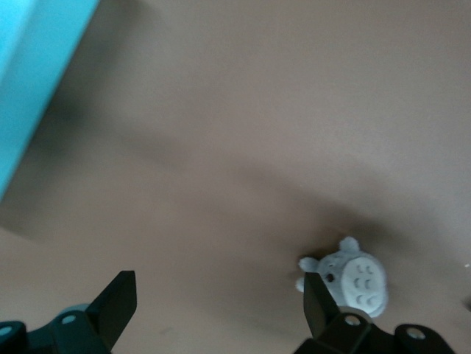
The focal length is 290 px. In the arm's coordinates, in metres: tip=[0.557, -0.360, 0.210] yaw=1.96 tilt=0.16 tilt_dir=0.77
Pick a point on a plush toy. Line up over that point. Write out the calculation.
Plush toy: pixel (354, 276)
Going straight down, the gripper lands at: (219, 188)
Error right in the picture ≈ 0.165 m
Error up in the picture ≈ -0.104 m
Picture right, in the arm's axes = (cos(yaw), sin(yaw)) = (cos(1.96), sin(1.96)) = (-0.379, 0.925)
Picture up, in the arm's axes = (-sin(yaw), cos(yaw)) = (-0.925, -0.379)
Move = error right * picture right + error up * picture up = 0.165 * (-0.379, 0.925) + (-0.104) * (-0.925, -0.379) = (0.034, 0.192) m
Target = tip + move = (0.557, -0.360) + (0.034, 0.192) = (0.591, -0.168) m
Length of the move = sqrt(0.034^2 + 0.192^2) = 0.195 m
Lined up already (within 0.02 m)? 0.195 >= 0.02, so no
